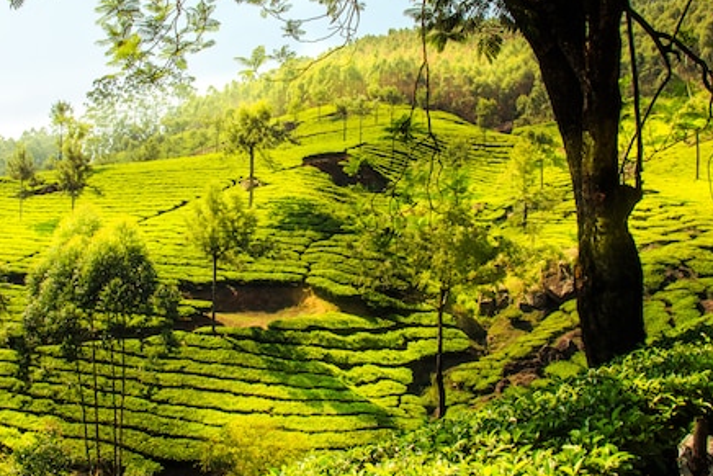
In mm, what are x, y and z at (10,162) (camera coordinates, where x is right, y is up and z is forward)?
(-24519, 5293, 44576)

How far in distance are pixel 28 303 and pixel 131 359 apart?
17.4ft

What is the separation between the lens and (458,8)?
10.9ft

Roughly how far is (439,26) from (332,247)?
3166 cm

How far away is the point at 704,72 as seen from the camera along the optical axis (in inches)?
183

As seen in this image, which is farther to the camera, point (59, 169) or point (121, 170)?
point (121, 170)

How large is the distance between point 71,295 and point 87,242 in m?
2.16

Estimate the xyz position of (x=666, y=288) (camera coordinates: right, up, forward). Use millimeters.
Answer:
(11674, -1880, 26243)

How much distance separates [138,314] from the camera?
25621 mm

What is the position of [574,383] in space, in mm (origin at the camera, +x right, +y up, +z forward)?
(1266, -845, 4033)

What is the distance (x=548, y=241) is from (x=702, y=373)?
96.7ft

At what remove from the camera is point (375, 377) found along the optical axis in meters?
24.6

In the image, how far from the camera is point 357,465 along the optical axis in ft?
11.6

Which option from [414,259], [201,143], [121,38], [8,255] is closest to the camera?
[121,38]

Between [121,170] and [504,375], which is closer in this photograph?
[504,375]

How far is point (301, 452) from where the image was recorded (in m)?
19.2

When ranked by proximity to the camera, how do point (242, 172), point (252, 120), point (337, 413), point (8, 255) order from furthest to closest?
point (242, 172)
point (252, 120)
point (8, 255)
point (337, 413)

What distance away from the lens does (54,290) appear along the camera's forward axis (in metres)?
24.1

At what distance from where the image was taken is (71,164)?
40.7 meters

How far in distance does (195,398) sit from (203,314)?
6.40 metres

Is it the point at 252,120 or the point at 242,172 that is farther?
the point at 242,172

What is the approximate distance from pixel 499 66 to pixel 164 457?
219ft

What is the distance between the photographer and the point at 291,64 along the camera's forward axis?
4100 millimetres
